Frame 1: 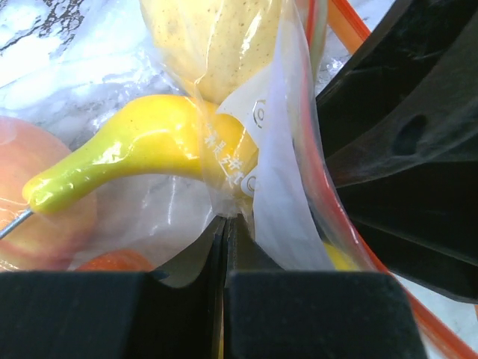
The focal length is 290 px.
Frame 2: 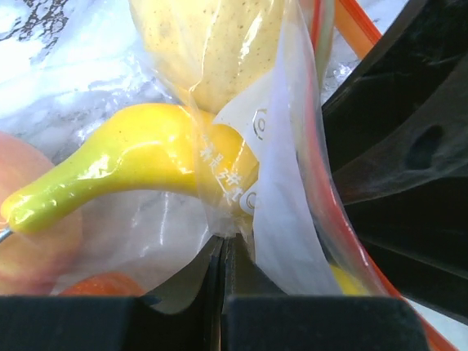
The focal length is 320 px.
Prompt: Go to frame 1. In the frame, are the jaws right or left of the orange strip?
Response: left

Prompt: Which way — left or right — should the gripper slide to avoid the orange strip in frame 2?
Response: left

